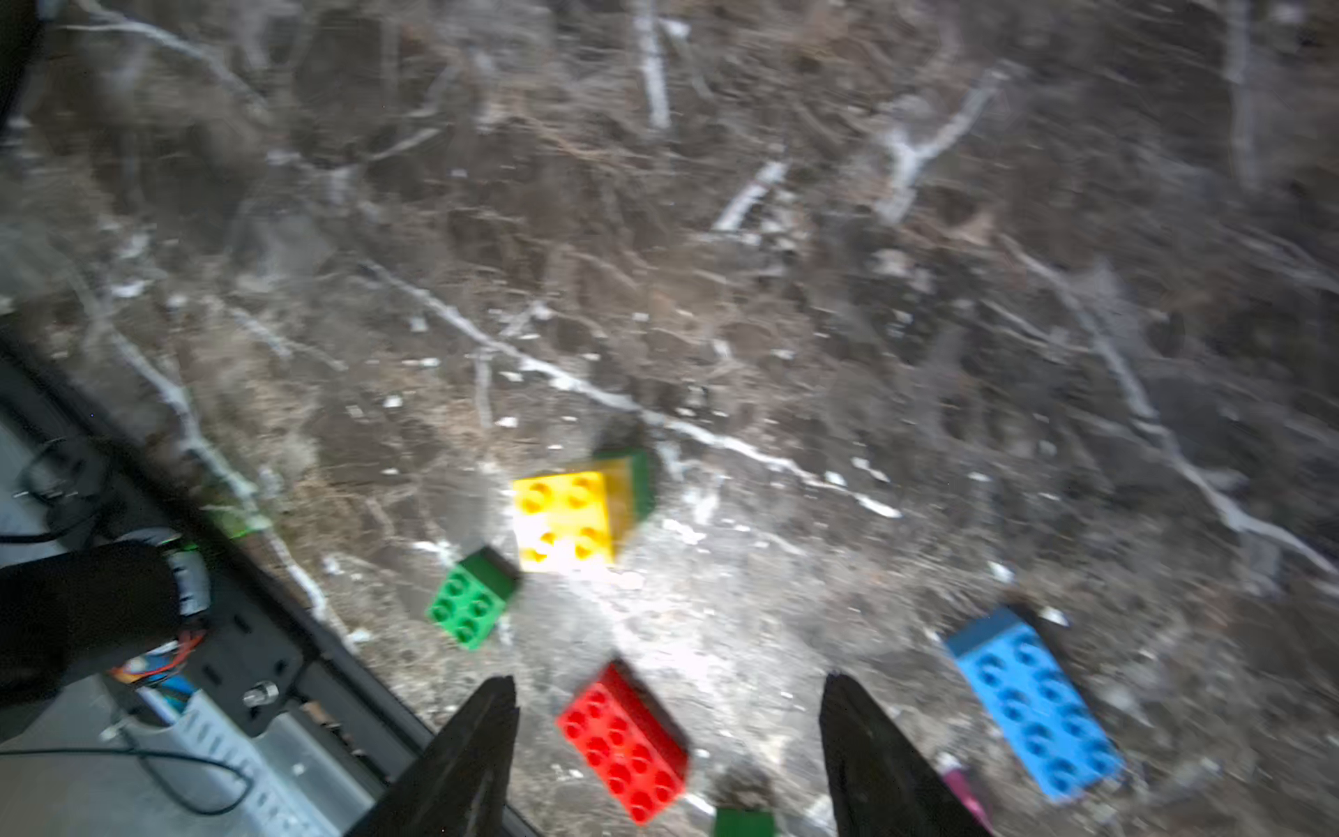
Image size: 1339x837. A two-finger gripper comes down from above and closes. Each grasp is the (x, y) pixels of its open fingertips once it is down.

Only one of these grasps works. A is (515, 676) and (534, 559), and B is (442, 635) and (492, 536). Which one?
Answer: B

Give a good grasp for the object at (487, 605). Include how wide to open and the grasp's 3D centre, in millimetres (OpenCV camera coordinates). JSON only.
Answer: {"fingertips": [[441, 564], [519, 630]], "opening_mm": 54, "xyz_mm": [-98, 83, 252]}

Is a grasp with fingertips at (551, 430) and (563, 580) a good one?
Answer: Yes

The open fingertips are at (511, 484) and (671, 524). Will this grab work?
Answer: Yes

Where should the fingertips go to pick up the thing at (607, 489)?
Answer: [[531, 462], [650, 543]]

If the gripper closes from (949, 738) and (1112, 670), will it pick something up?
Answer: Yes

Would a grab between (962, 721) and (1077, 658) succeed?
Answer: Yes

